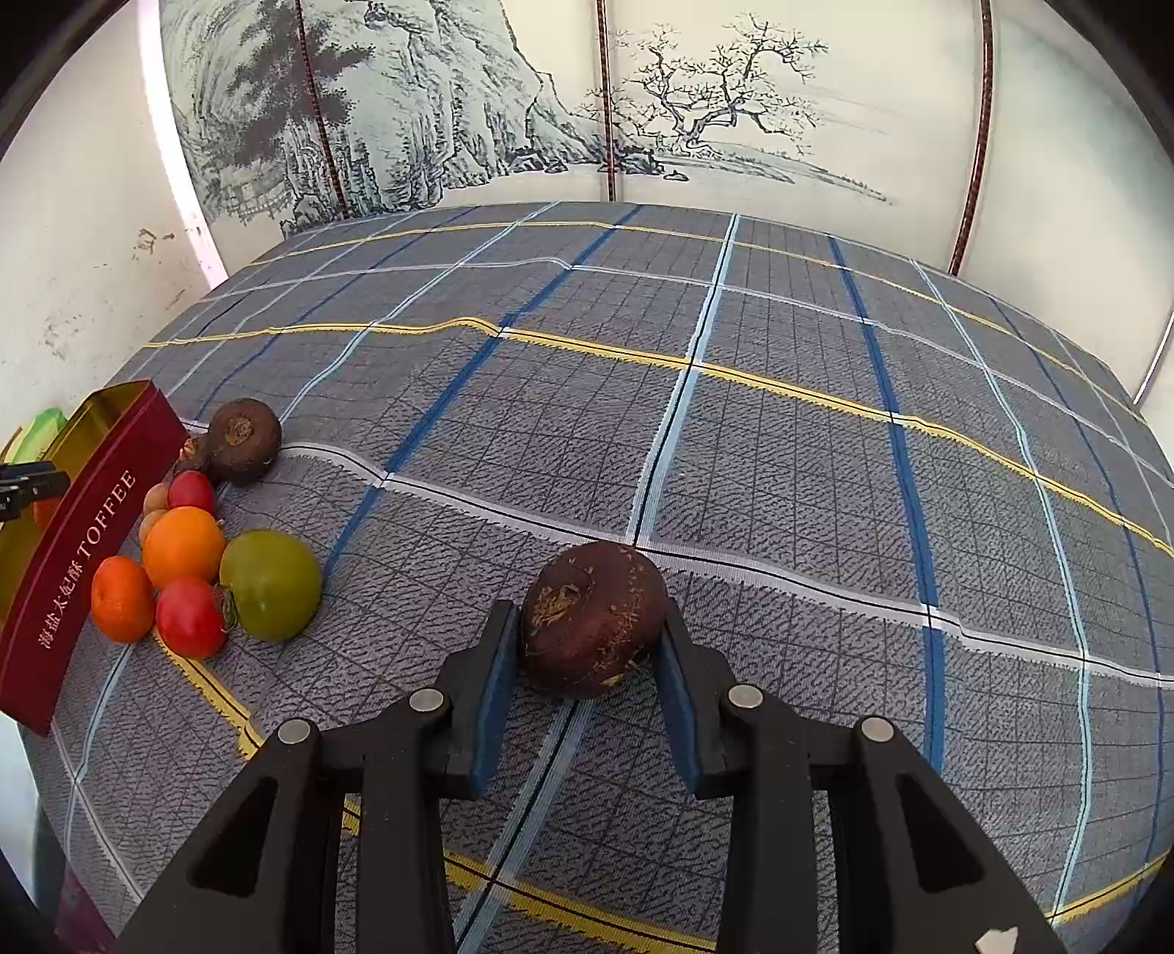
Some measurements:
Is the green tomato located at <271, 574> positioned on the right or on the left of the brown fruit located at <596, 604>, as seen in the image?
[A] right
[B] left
B
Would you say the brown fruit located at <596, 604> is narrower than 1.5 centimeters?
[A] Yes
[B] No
B
